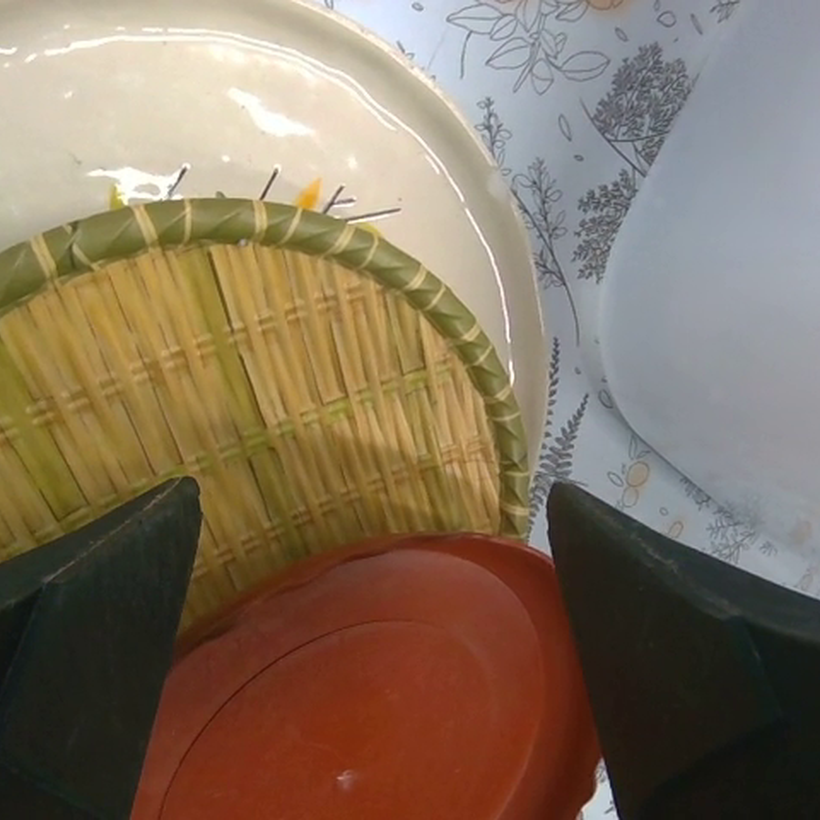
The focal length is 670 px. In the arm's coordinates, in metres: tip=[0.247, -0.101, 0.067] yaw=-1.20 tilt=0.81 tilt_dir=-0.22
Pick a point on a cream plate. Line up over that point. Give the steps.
Cream plate: at (2, 118)
Going straight down, the gripper lands at: (310, 459)
Error right in the image ~ -0.063 m
Error up in the image ~ 0.080 m
Image right, in the arm's axes = (cos(yaw), sin(yaw)) = (cos(-1.20), sin(-1.20)) = (0.362, -0.932)
Image up, in the arm's axes = (-sin(yaw), cos(yaw)) = (0.932, 0.362)
Move = error right * image right + error up * image up = -0.063 * (0.362, -0.932) + 0.080 * (0.932, 0.362) = (0.052, 0.088) m
Goal = tip + move = (0.247, -0.101) + (0.052, 0.088) = (0.299, -0.013) m
Length of the move = sqrt(0.052**2 + 0.088**2) = 0.102 m
Lined up to begin with (within 0.02 m)? 0.102 >= 0.02, so no
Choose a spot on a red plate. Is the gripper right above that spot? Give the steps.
Red plate: at (397, 682)
Going straight down, the gripper lands at: (310, 459)
Error right in the image ~ 0.020 m
Error up in the image ~ -0.067 m
Image right, in the arm's axes = (cos(yaw), sin(yaw)) = (cos(-1.20), sin(-1.20)) = (0.362, -0.932)
Image up, in the arm's axes = (-sin(yaw), cos(yaw)) = (0.932, 0.362)
Move = error right * image right + error up * image up = 0.020 * (0.362, -0.932) + (-0.067) * (0.932, 0.362) = (-0.055, -0.043) m
Goal = tip + move = (0.247, -0.101) + (-0.055, -0.043) = (0.192, -0.144) m
Length of the move = sqrt((-0.055)**2 + (-0.043)**2) = 0.070 m
Lined up (within 0.02 m)? 0.070 >= 0.02, so no
